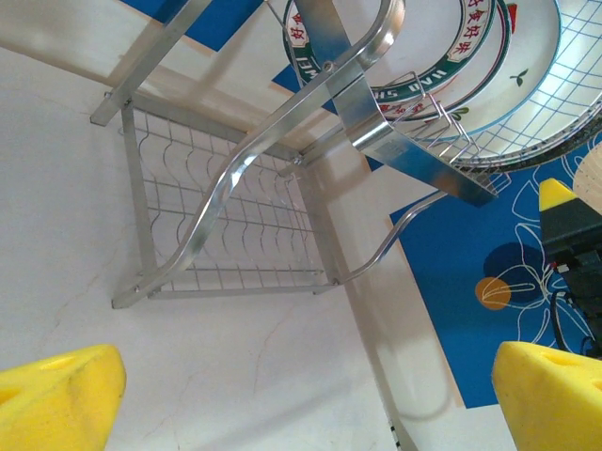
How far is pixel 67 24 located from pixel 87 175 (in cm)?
19.6

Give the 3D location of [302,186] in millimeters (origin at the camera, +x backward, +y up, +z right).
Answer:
(-786, 81, 2)

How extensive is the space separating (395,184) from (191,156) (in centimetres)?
45.5

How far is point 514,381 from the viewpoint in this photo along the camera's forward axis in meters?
0.085

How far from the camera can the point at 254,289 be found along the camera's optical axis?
0.575m

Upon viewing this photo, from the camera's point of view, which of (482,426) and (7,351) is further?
(482,426)

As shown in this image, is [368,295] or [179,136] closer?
[179,136]

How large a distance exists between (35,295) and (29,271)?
0.027m

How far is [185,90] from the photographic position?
63.7 centimetres

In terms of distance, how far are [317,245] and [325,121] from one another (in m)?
0.312

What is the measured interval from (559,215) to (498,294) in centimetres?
36.2

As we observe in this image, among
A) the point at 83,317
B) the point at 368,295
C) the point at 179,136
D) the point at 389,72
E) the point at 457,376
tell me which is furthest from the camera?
the point at 368,295

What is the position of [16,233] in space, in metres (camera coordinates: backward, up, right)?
(-0.380, -0.009, -0.296)

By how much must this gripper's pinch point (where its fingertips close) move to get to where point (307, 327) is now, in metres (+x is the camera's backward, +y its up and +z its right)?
(-0.562, -0.147, 0.008)

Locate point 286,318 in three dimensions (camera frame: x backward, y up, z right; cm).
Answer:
(-62.7, -15.8, -2.6)

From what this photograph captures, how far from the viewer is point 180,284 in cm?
48.8

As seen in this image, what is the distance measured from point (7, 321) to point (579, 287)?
1.861ft

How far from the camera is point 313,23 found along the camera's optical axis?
0.291 meters

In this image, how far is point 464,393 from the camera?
2.327ft

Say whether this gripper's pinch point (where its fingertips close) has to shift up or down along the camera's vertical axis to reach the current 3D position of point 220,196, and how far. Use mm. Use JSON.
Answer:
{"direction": "up", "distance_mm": 60}

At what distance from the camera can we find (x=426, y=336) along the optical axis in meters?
0.761

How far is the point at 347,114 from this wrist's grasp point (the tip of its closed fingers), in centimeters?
19.4

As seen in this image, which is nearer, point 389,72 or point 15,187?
point 389,72

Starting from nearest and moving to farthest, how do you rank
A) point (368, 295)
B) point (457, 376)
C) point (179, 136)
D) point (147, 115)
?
point (147, 115) < point (179, 136) < point (457, 376) < point (368, 295)

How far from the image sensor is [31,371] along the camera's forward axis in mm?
76

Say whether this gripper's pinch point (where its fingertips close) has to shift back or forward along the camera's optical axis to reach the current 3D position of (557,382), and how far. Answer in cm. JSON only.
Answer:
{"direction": "back", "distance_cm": 2.2}

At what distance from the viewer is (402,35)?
31.8 centimetres
